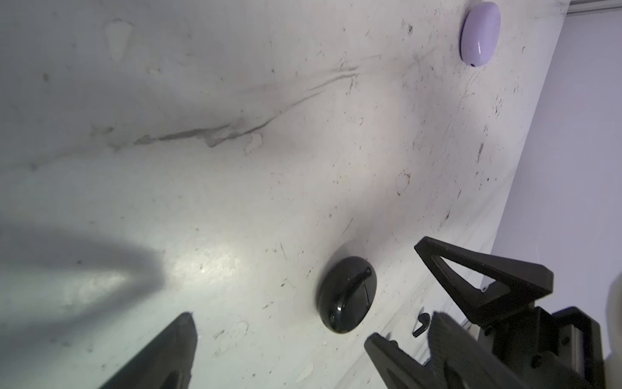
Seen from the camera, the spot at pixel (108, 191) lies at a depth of 8.7 cm.
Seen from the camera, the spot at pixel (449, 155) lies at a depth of 28.5 cm.
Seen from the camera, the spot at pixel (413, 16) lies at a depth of 17.3 cm.
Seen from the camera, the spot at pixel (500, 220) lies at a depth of 62.5 cm.
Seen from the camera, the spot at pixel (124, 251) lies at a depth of 9.6 cm.
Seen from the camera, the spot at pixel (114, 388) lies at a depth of 6.9 cm.
